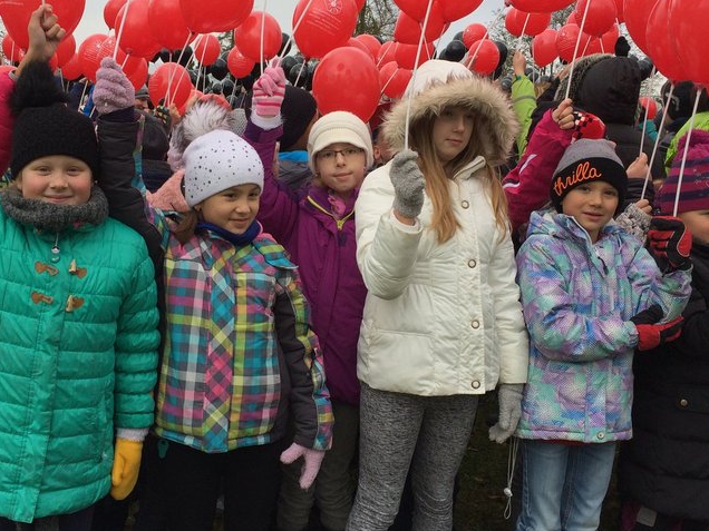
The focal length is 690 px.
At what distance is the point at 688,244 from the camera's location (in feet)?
8.71

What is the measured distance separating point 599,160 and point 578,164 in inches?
3.0

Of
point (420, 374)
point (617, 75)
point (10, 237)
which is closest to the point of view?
point (10, 237)

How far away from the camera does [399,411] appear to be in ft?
8.08

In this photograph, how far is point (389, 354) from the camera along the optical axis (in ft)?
7.93

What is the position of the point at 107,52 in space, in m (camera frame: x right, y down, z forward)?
(-2.21, -1.90, 6.03)

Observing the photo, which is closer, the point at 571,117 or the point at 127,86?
the point at 127,86

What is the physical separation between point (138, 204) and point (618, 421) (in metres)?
1.91

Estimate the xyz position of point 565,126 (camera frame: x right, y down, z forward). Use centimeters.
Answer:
(85, -56, 276)

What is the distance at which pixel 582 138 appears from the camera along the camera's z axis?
2.84 metres

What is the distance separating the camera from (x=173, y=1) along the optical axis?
16.6 feet

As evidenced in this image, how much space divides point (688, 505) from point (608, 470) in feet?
1.06

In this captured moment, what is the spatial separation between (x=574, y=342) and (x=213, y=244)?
1.33 meters

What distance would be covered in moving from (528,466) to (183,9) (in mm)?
3137

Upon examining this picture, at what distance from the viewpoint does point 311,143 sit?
109 inches

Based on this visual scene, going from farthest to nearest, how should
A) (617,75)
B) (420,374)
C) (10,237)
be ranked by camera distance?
(617,75), (420,374), (10,237)

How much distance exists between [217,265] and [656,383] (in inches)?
70.2

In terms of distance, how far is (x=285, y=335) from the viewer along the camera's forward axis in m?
2.43

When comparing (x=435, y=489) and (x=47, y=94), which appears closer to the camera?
(x=47, y=94)

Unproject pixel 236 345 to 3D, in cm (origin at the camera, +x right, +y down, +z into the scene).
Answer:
(-39, 27, 230)

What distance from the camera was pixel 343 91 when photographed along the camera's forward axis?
3793mm

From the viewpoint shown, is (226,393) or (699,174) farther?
(699,174)

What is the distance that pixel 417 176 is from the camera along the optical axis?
206 cm
